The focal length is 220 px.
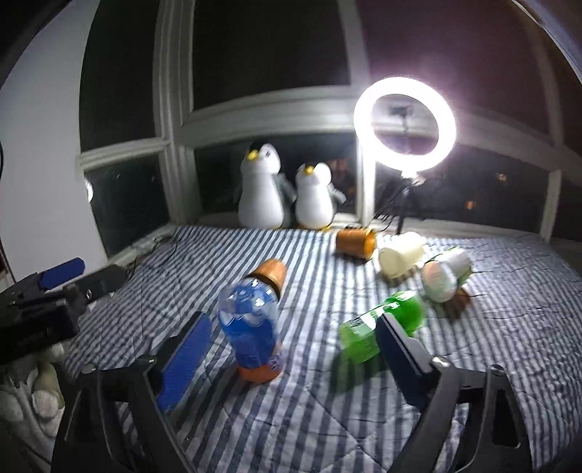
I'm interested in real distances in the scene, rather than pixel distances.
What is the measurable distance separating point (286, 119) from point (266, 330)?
651mm

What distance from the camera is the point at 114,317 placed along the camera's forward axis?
36.3 cm

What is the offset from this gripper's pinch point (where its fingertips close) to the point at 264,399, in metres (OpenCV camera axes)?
(-0.034, 0.146, 0.103)

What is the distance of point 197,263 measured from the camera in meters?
0.559

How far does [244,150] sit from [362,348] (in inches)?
30.62

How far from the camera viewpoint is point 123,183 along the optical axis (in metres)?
0.611

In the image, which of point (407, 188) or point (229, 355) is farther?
point (407, 188)

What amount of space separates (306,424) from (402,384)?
0.191 metres

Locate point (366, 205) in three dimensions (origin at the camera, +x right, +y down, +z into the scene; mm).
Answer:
(247, -155, 710)

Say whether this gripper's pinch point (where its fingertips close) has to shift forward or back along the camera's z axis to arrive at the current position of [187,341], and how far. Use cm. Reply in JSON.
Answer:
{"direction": "back", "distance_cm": 4.2}

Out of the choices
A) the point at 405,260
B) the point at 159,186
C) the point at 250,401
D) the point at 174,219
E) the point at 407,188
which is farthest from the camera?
the point at 174,219

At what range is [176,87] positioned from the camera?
2.087ft

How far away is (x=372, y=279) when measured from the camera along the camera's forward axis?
17.50 inches

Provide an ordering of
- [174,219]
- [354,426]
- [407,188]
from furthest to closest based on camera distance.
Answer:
[174,219] > [407,188] > [354,426]

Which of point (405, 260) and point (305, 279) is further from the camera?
point (305, 279)

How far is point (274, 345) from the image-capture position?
0.242m

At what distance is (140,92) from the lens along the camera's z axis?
558 millimetres

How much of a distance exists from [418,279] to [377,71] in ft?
2.094

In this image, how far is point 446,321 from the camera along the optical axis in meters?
0.306

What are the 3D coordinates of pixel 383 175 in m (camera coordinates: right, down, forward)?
(0.304, -0.253, 0.668)

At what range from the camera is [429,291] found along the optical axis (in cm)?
36.3

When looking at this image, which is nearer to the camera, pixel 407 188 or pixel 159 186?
pixel 407 188

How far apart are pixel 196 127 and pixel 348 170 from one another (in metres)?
0.594

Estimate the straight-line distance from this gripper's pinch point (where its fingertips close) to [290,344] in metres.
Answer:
0.212

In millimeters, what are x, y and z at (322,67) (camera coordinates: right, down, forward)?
(98, -595, 539)

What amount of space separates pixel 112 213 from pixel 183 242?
0.975 feet

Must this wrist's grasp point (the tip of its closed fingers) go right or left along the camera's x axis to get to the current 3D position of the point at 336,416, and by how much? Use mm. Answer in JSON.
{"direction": "right", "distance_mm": 50}
